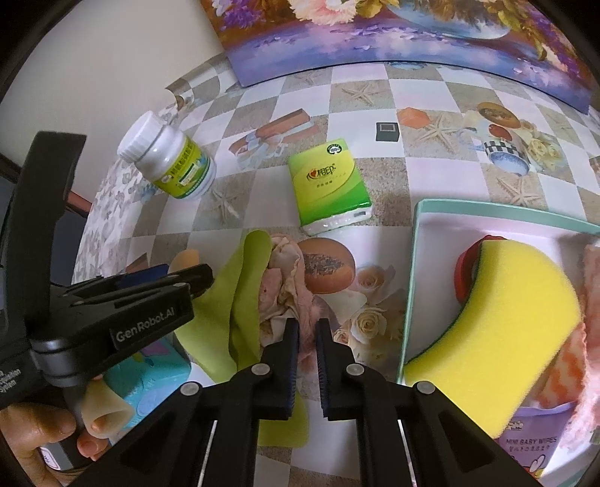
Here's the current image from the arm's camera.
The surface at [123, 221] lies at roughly 29 centimeters from the camera.
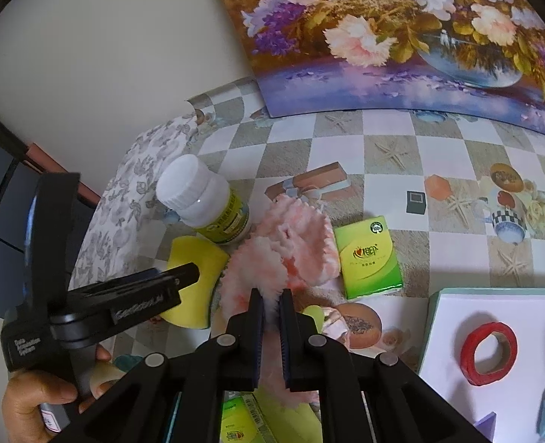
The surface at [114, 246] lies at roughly 37 centimeters from the camera.
